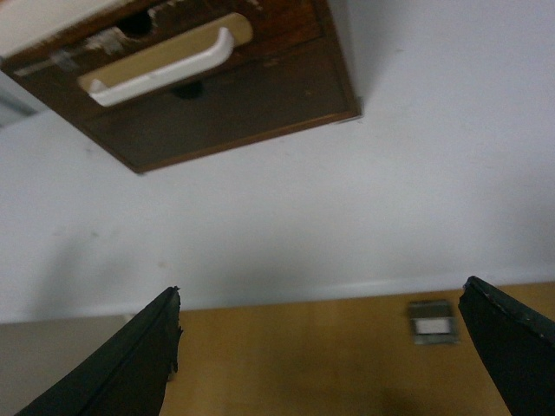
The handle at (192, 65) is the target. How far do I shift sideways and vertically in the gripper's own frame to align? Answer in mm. left: 87 mm and up: 29 mm
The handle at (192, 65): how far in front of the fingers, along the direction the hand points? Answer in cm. around 26.2 cm
